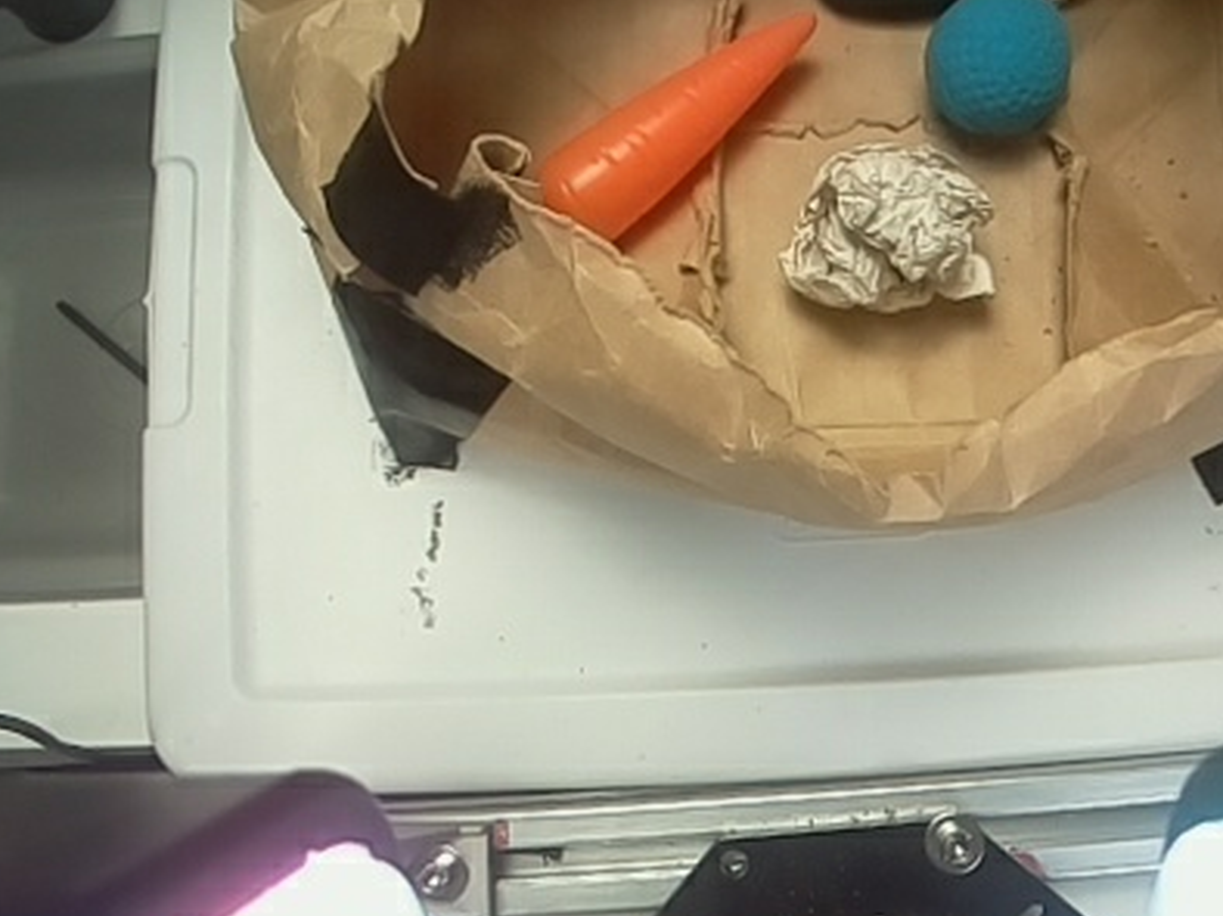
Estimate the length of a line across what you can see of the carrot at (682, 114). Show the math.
Actual size ≈ 2.3 cm
Opposite edges: (657, 85), (715, 150)
Apparent size = sqrt((715 - 657)^2 + (150 - 85)^2) = 87 px
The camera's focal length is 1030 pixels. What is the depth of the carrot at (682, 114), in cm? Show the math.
Distance from the camera = focal length * actual size / apparent size = 1030 * 2.3 / 87 = 27.2 cm
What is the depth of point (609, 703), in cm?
27.8
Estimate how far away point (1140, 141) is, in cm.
29.4
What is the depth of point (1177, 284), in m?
0.287
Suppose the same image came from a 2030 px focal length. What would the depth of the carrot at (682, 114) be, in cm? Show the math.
Distance from the camera = focal length * actual size / apparent size = 2030 * 2.3 / 87 = 53.7 cm
